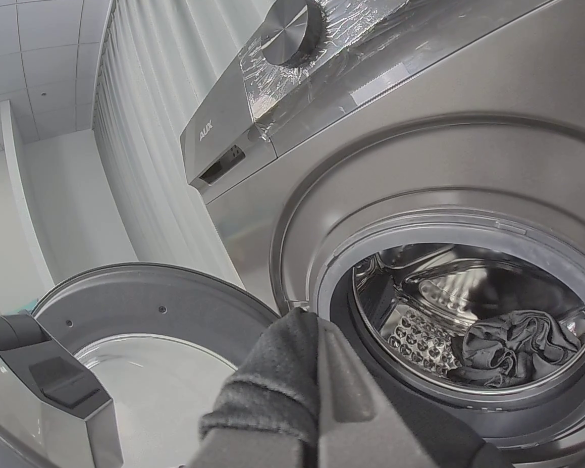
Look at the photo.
How far off is the spot at pixel (x=97, y=92) from whoever took this picture? Use a full sentence. Looking through the camera, the spot at pixel (x=97, y=92) is about 265.7 centimetres away.
What's the depth to the spot at pixel (x=544, y=235)? Use a full sentence. Measured from the camera, the spot at pixel (x=544, y=235) is 12.5 centimetres away.
Estimate the distance from the camera to the spot at pixel (x=503, y=77). Use a full sentence. The spot at pixel (x=503, y=77) appears at a camera distance of 9.9 centimetres.
depth of the spot at pixel (x=118, y=28)
Use a full sentence. Seen from the camera, the spot at pixel (x=118, y=28) lies at a depth of 159.1 centimetres.
